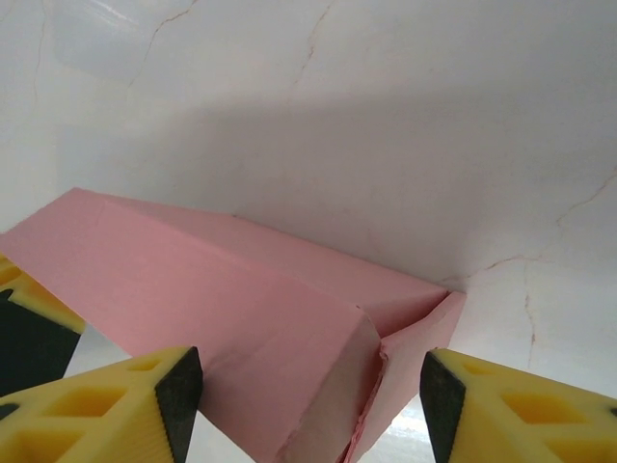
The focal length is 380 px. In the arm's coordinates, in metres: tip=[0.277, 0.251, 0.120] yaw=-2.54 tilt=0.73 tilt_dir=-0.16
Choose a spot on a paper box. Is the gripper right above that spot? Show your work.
Paper box: at (193, 289)
Where the gripper would land: (312, 367)
Gap right in the image: about -0.043 m
Gap up in the image: about 0.016 m
Image right, in the arm's axes = (cos(yaw), sin(yaw)) = (cos(-2.54), sin(-2.54)) = (-0.824, -0.566)
Image up, in the arm's axes = (-sin(yaw), cos(yaw)) = (0.566, -0.824)
Move = gap right * image right + gap up * image up = -0.043 * (-0.824, -0.566) + 0.016 * (0.566, -0.824) = (0.044, 0.011) m
New position = tip + move = (0.277, 0.251) + (0.044, 0.011) = (0.321, 0.262) m
Distance to move = sqrt(0.044^2 + 0.011^2) = 0.045 m
Lined up (within 0.02 m)? 0.045 >= 0.02, so no
